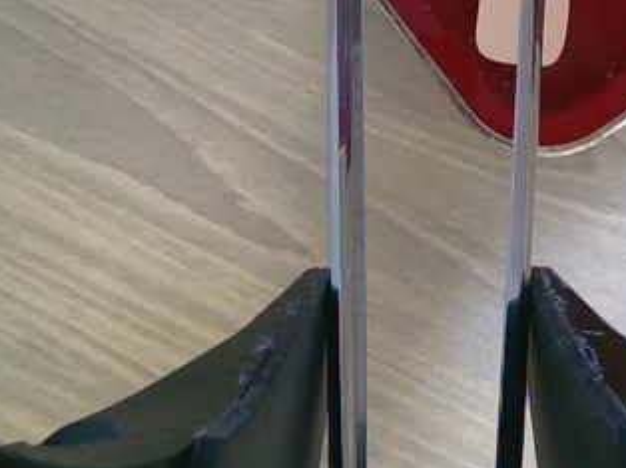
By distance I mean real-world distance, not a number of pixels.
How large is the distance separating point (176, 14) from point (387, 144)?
8.2cm

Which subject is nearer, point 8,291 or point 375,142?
point 375,142

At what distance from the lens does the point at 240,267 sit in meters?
0.291

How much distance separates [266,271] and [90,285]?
0.069m

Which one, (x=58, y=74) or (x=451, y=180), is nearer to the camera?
(x=451, y=180)

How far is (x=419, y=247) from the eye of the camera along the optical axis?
0.888 feet

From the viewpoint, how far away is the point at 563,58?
9.07 inches

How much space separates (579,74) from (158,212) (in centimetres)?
15.5

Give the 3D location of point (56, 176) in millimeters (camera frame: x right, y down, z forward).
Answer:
(-91, -21, 297)

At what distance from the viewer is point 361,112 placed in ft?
0.853

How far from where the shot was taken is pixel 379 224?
0.271 meters

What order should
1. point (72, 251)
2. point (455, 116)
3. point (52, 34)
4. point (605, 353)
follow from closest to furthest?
point (605, 353), point (455, 116), point (52, 34), point (72, 251)

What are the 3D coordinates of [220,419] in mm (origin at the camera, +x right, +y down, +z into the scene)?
(-9, 19, 84)

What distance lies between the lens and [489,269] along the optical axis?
0.873ft

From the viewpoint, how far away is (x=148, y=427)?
8.1cm

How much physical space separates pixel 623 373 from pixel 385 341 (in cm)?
19.7

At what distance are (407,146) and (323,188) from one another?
3.3cm

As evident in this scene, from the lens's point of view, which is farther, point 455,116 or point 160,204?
point 160,204

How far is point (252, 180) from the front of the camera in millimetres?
278

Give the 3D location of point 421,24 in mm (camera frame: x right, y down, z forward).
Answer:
(33, -64, 234)

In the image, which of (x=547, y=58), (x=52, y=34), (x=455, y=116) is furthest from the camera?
(x=52, y=34)

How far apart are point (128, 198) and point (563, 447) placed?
0.217 m

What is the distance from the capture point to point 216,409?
8.7cm
